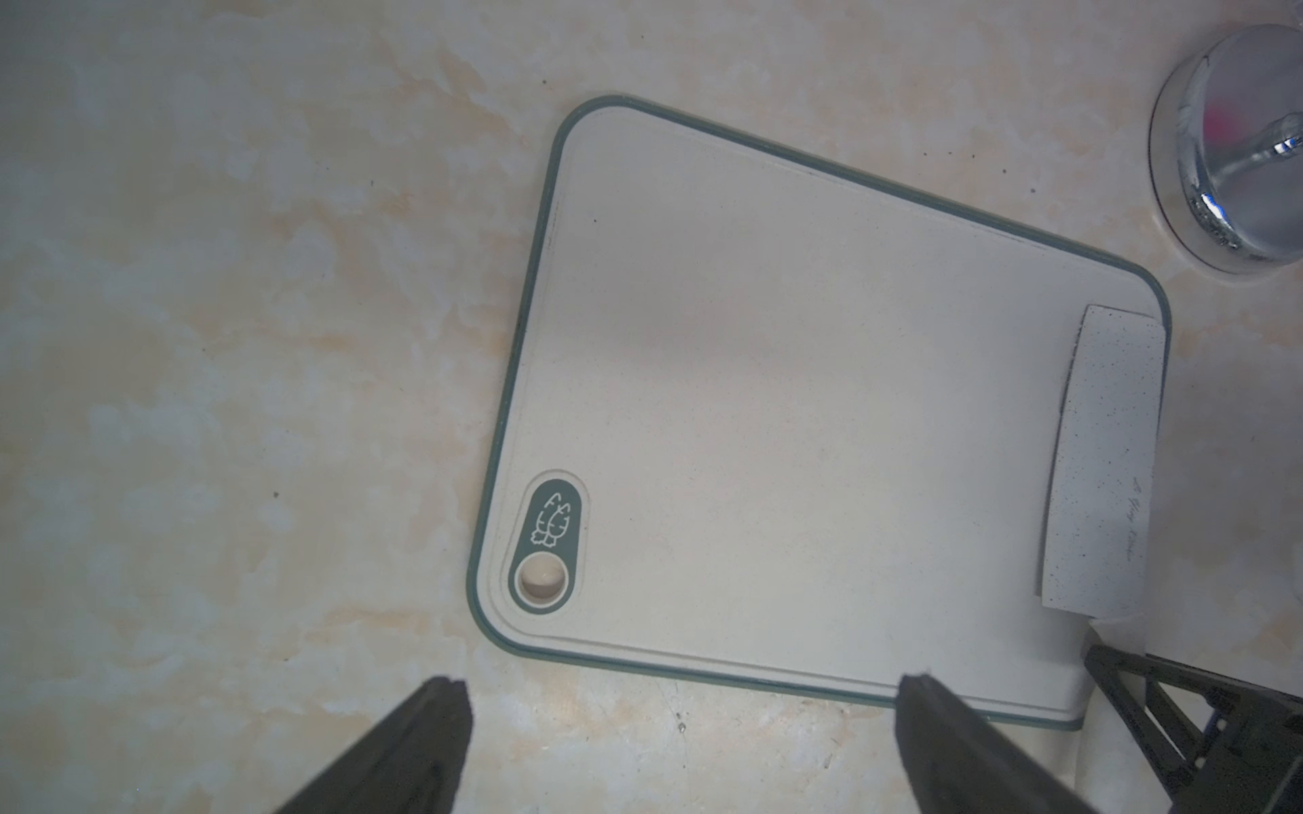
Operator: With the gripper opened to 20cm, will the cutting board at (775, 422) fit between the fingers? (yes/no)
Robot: no
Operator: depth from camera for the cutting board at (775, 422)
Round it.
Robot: Estimated at 26cm.
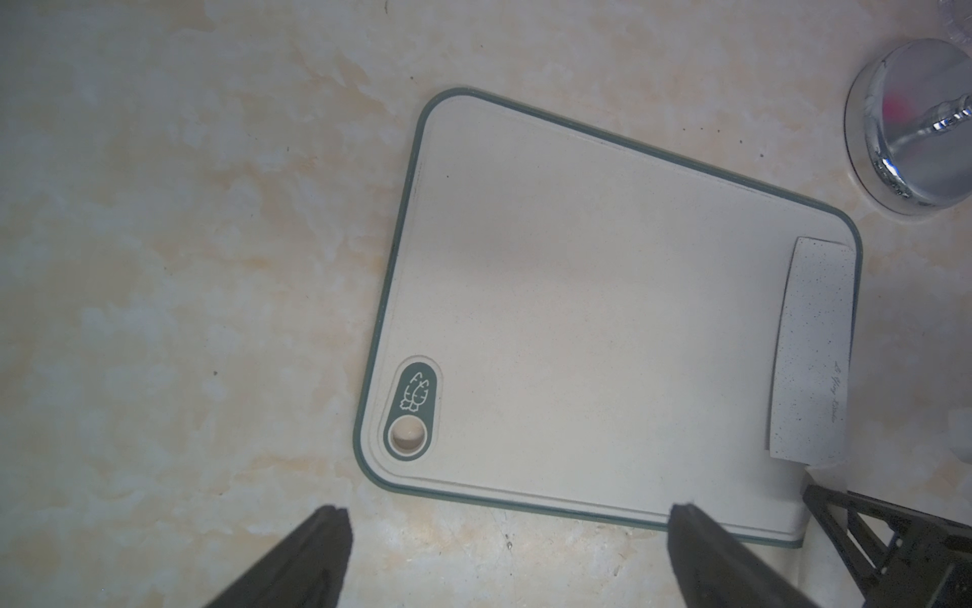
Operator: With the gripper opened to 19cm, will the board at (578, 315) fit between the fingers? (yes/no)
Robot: no
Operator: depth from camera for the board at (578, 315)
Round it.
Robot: Estimated at 27cm.
